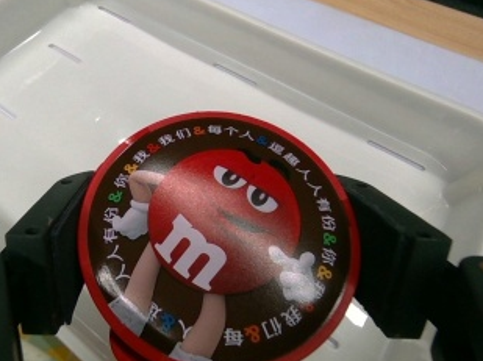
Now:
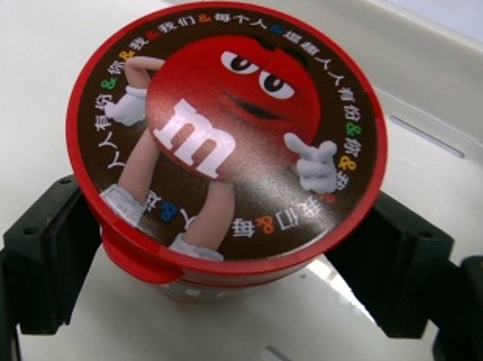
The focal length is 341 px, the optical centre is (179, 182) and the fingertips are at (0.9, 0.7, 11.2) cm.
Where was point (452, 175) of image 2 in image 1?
[415, 183]
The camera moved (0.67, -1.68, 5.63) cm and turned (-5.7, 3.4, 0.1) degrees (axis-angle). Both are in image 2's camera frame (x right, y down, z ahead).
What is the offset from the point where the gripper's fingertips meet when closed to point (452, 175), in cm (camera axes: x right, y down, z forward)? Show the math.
In image 1: (415, 183)
Lens distortion: small
With the camera's turn undone = (415, 183) rotated by (5.7, -3.4, -0.1) degrees = (387, 149)
Parallax in x = 387 - 452 = -65 px
Pixels from centre = 387 - 179 = 208 px
Depth = (focal length * move right - pixels from centre * move ahead) / parallax = (341 * 0.67 - 208 * 5.63) / (-65) = (228.47 - 1171.04) / (-65) = -942.57 / (-65) = 14.5 cm
Right of the camera ~ 11.8 cm
Down from the camera ~ -0.3 cm
From the fingertips = (right, down, depth) - fingertips = (11.8, -0.3, 14.5) - (0.9, 0.7, 11.2) = (10.9, -1.0, 3.3) cm
Between the fingers? no
